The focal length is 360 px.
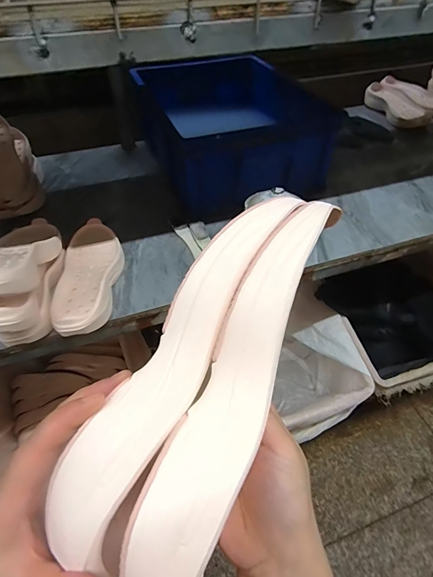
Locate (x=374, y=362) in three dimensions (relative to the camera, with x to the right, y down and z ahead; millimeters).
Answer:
(508, 237, 1156)

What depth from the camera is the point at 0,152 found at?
0.788 meters

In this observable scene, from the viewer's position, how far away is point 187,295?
21.3 centimetres

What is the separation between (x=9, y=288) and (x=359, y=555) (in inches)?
50.32

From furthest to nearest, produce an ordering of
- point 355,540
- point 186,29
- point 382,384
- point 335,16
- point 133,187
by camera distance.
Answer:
point 355,540 > point 382,384 > point 133,187 > point 335,16 > point 186,29

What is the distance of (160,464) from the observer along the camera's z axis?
177 millimetres

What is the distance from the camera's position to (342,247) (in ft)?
2.284

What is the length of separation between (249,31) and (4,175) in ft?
2.061

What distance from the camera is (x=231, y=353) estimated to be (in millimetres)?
199

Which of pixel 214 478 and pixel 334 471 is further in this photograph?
pixel 334 471

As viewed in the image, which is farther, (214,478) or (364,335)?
(364,335)

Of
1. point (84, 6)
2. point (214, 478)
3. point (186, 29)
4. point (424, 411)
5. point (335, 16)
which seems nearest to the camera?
point (214, 478)

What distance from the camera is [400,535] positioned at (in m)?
1.154

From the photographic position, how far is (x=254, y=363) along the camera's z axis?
0.637 feet

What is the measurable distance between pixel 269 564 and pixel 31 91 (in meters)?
1.905

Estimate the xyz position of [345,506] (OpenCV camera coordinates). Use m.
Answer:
(0.434, 0.735, 1.212)

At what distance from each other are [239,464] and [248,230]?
0.128 m

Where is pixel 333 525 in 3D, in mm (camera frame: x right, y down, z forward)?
(385, 777, 1181)

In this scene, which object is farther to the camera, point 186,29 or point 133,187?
point 133,187

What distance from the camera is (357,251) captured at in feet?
2.252

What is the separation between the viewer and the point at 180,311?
8.42 inches

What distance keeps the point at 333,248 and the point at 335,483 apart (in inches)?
38.23

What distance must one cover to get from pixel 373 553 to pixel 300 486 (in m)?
1.232
